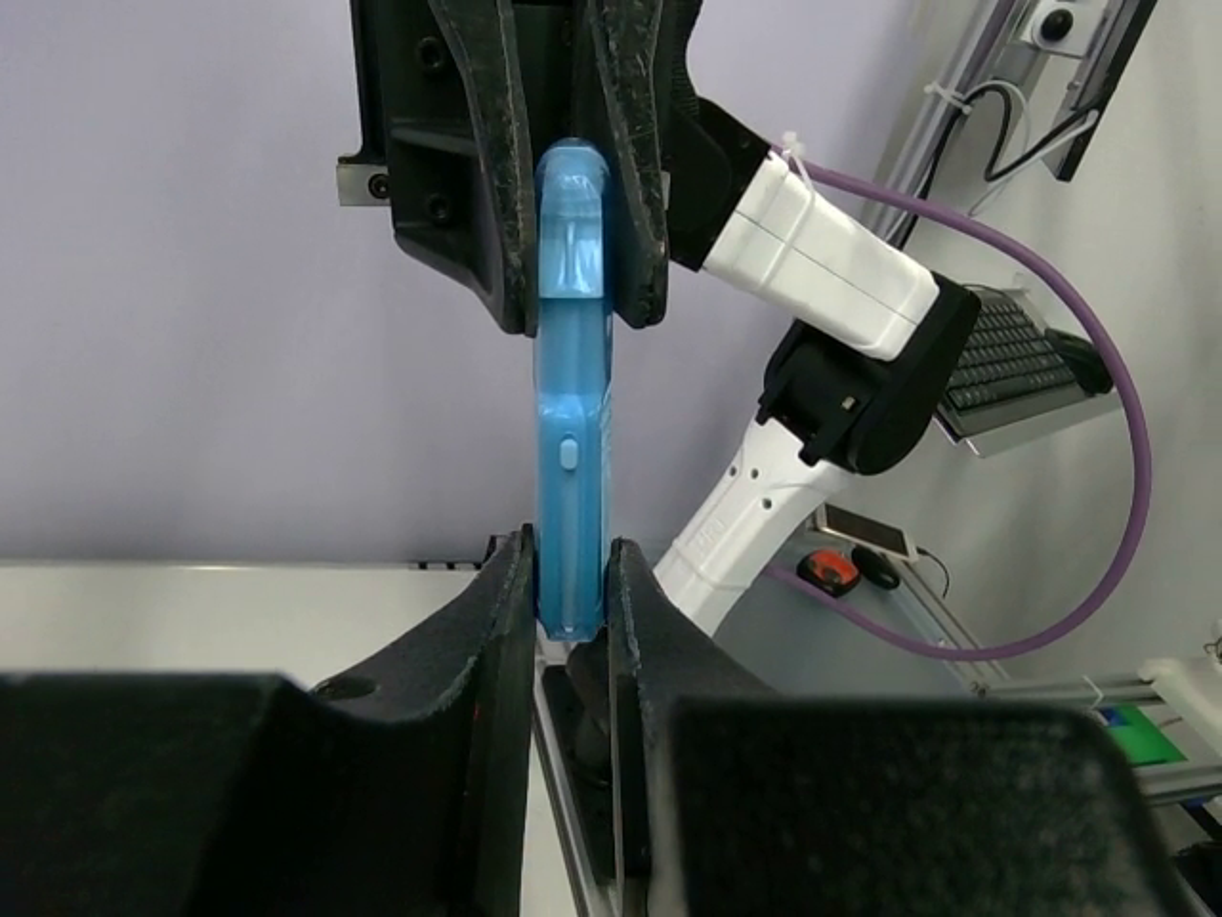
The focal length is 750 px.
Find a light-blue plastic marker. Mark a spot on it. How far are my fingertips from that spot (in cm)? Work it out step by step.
Where the fingertips would meet: pixel (578, 552), depth ≈ 14.9 cm
Light-blue plastic marker: pixel (575, 306), depth ≈ 11.1 cm
Ahead = object depth - fingertip depth = 11.1 - 14.9 = -3.8 cm
Right of the fingertips ≈ 0.1 cm
Down from the fingertips ≈ -4.1 cm
Total distance = √(ahead² + right² + down²) = √((-3.8)² + 0.1² + (-4.1)²) = 5.6 cm
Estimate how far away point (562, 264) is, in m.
0.110
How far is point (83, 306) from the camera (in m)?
0.586
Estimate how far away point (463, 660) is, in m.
0.085
